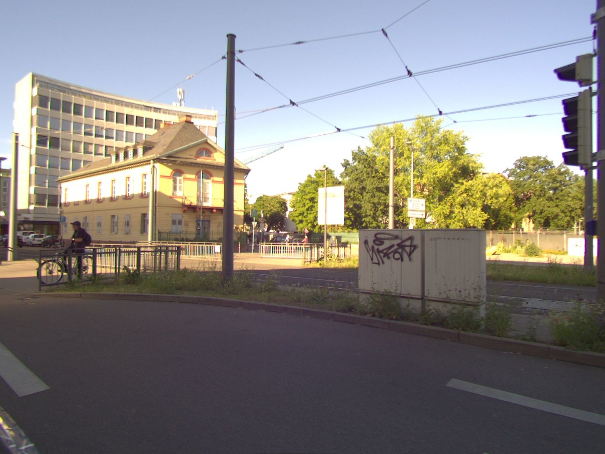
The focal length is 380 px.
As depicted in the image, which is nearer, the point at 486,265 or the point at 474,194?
the point at 486,265

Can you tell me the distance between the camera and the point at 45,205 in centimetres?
6246

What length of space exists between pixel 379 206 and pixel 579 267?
171 ft

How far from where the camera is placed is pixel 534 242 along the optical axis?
3811 centimetres

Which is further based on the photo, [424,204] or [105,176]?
[105,176]

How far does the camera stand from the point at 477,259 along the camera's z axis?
18.0 feet

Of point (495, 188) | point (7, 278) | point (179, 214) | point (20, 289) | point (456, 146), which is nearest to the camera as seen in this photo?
point (20, 289)

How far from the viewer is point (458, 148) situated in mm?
62010

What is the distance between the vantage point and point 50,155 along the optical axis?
63230mm

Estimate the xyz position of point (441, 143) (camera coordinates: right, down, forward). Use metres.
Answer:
(21.90, -12.74, 59.73)

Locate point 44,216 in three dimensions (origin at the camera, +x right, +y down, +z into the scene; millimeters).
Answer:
(-43293, -1743, 62439)

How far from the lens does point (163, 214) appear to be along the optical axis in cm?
3757

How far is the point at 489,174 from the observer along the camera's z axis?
56.3m

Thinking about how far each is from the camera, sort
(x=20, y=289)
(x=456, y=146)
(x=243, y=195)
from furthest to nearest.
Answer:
(x=456, y=146) > (x=243, y=195) > (x=20, y=289)

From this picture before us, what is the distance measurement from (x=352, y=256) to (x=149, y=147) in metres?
31.0

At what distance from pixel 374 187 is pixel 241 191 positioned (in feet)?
105

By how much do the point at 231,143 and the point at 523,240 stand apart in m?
44.7

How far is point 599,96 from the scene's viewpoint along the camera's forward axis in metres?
4.84

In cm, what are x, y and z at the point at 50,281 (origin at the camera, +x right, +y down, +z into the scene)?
(-616, 130, 911)

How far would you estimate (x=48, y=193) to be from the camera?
6283 centimetres

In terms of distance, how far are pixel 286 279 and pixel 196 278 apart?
2446mm

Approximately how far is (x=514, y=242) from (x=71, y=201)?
56.7 meters

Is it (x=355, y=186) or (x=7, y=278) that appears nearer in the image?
(x=7, y=278)
